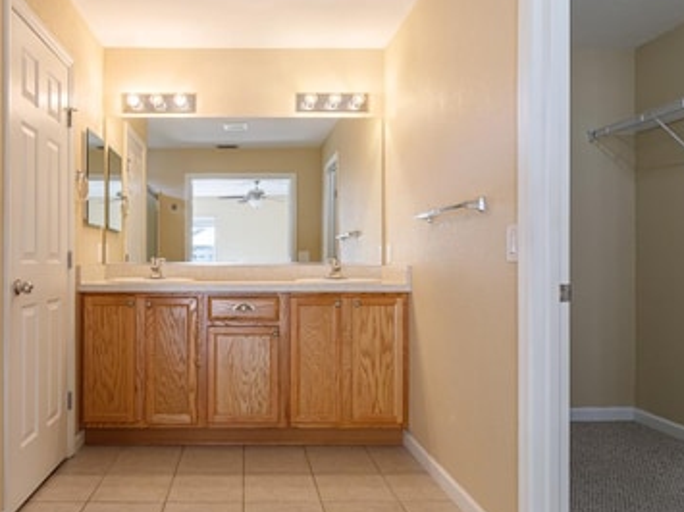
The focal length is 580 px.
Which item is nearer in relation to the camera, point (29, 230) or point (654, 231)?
point (29, 230)

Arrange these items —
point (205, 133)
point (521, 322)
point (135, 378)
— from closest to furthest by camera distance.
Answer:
point (521, 322) < point (135, 378) < point (205, 133)

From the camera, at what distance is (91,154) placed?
2.94 metres

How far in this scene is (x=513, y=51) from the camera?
1921mm

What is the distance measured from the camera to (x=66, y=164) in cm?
253

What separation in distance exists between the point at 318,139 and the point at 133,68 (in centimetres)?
120

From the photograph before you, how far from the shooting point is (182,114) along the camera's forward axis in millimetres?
3356

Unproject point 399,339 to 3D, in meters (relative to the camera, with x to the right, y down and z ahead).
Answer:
(0.28, 0.43, 3.06)

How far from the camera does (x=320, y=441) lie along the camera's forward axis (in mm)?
3088

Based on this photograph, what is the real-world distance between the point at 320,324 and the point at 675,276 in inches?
78.2

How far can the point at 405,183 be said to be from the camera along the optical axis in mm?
3117

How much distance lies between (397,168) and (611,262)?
57.5 inches

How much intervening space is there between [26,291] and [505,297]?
5.62ft

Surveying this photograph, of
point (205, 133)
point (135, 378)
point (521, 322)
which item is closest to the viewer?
point (521, 322)

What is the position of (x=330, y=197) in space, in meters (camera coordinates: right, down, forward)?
(-0.09, -0.36, 3.56)

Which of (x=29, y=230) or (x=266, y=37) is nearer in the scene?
(x=29, y=230)

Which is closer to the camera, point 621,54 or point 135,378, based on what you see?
point 135,378

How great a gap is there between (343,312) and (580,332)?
1575mm

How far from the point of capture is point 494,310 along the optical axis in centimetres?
207

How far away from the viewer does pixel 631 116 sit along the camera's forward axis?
3765 millimetres

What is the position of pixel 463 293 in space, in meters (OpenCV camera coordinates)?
(0.45, 0.15, 2.35)

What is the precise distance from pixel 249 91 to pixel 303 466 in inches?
84.7

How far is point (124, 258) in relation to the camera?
3.27 meters
